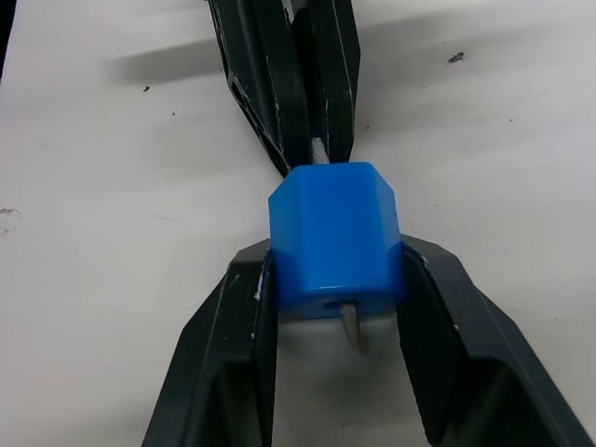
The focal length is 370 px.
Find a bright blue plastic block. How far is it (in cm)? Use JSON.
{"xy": [336, 241], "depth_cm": 7.5}
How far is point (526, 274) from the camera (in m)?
0.098
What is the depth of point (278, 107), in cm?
8.7
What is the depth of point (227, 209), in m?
0.110
